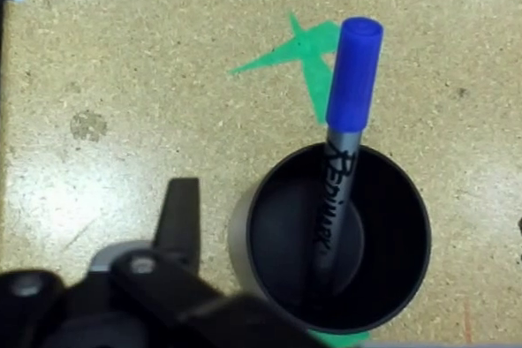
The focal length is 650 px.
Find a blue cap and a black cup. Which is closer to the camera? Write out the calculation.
Blue cap: at (362, 31), depth ≈ 22.7 cm
Black cup: at (386, 230), depth ≈ 31.1 cm
Compare the depths: 22.7 < 31.1
Closer: blue cap
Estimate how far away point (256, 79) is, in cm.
39.1
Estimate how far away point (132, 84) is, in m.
0.38
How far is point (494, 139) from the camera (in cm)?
41.1
